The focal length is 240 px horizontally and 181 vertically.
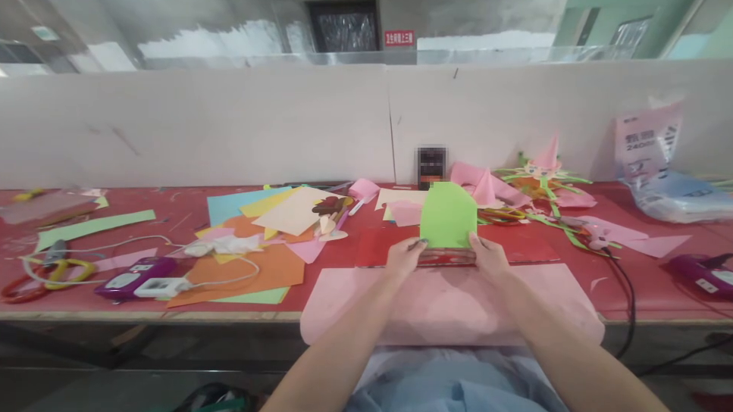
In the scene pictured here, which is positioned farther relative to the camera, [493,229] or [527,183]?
[527,183]

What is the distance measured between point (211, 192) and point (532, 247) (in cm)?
96.6

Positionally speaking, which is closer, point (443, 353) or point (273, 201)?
point (443, 353)

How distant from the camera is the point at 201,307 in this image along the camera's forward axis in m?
0.423

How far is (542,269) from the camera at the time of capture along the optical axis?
1.240 feet

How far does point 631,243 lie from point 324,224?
0.680m

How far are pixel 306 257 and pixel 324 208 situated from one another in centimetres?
20.9

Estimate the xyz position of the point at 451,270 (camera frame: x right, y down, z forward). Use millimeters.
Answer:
(157, 160, 415)

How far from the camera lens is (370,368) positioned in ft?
1.004

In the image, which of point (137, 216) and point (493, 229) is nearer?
point (493, 229)

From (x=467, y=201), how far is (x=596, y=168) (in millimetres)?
575

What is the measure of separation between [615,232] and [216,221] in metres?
0.949

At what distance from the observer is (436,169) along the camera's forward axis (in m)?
0.726

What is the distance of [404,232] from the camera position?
0.545 m

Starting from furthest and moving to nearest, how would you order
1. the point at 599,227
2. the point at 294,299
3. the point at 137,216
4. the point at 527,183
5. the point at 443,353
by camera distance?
the point at 137,216 → the point at 527,183 → the point at 599,227 → the point at 294,299 → the point at 443,353

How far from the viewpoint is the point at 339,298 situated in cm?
39.1

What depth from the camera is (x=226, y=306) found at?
414 millimetres

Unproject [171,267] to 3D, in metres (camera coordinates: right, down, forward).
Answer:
(-0.368, 0.161, 0.512)

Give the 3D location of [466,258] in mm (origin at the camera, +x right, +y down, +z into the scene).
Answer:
(180, 127, 403)

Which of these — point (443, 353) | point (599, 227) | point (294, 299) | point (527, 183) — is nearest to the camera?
point (443, 353)

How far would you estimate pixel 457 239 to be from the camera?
0.409m

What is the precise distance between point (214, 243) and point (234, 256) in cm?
7.8

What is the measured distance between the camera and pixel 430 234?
421mm
